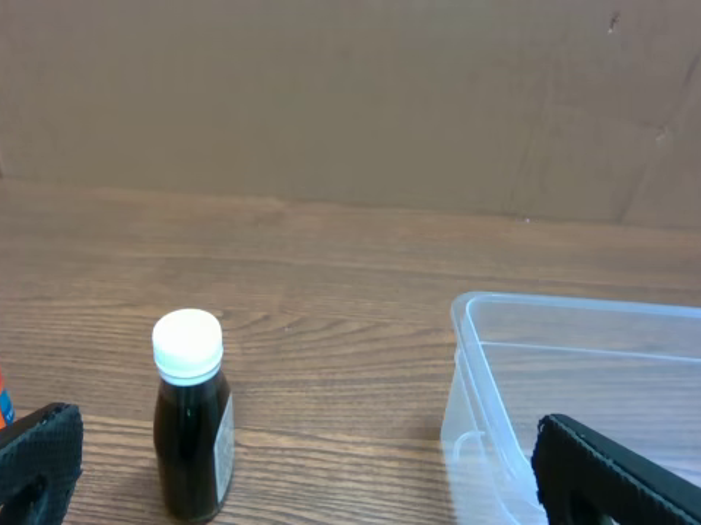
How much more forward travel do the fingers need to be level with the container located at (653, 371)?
15.5 centimetres
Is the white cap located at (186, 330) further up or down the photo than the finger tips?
up
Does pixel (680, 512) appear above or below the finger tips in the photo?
below
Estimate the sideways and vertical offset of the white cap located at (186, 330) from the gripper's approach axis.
5.2 centimetres to the left and 4.6 centimetres down
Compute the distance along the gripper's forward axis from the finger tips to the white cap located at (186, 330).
10.3 centimetres
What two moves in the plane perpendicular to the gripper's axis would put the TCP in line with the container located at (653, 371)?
20.9 centimetres to the right and 11.0 centimetres down
